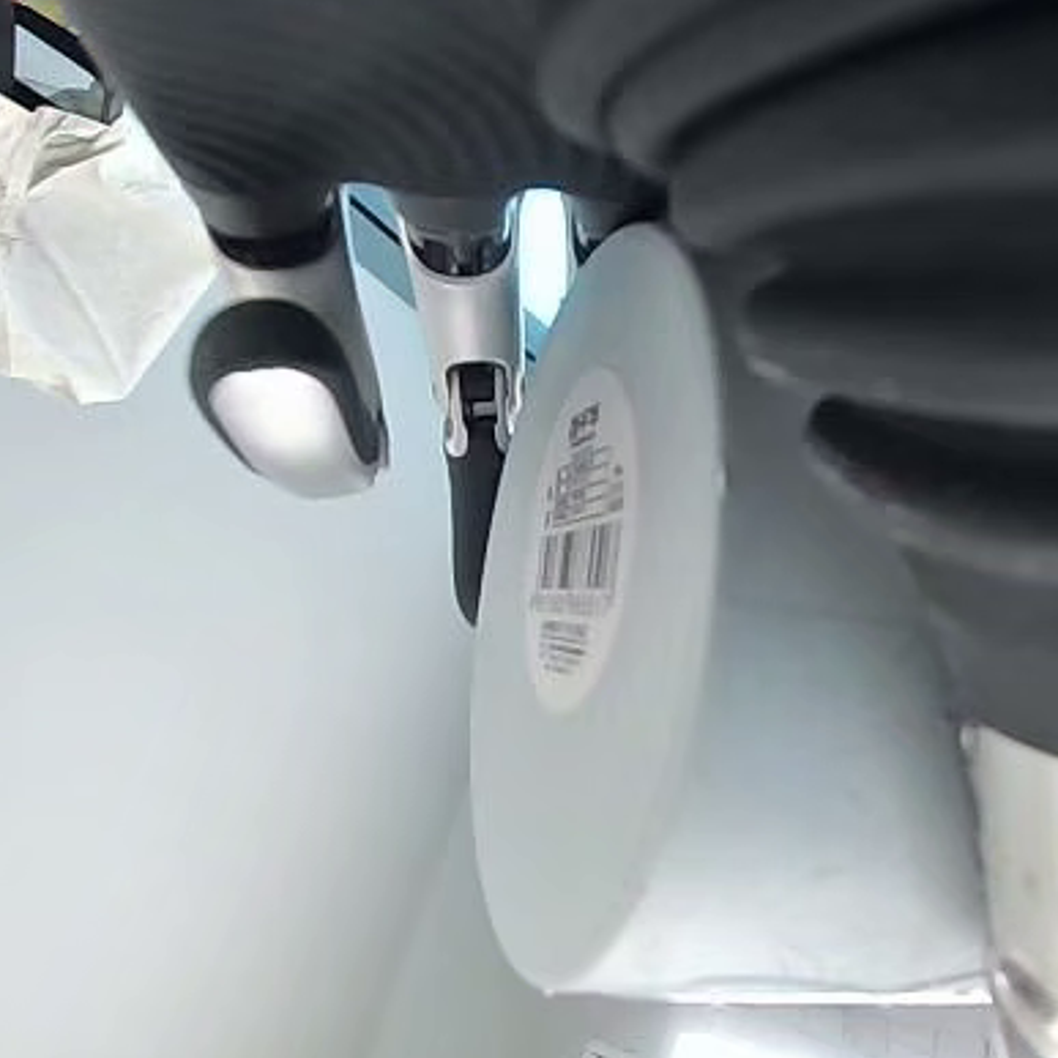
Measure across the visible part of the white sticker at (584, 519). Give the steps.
True span ≈ 3.9 cm
Edge pixels: (559, 712), (604, 371)
Apparent span = √((604 - 559)² + (712 - 371)²) = 344 px
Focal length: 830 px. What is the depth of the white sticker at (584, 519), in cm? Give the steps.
Distance from the camera = focal length · true span / apparent span = 830 · 3.9 / 344 = 9.4 cm
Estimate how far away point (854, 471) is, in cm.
6.1
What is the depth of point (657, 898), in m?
0.071
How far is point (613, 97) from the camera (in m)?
0.059
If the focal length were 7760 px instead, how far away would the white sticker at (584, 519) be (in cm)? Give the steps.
Distance from the camera = focal length · true span / apparent span = 7760 · 3.9 / 344 = 88.0 cm
